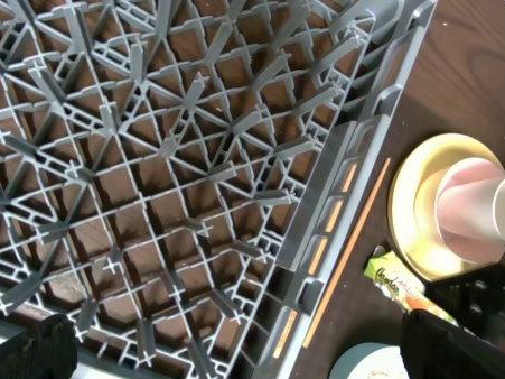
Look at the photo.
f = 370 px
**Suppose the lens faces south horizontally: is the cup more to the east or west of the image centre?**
West.

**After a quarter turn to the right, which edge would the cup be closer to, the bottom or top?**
Bottom.

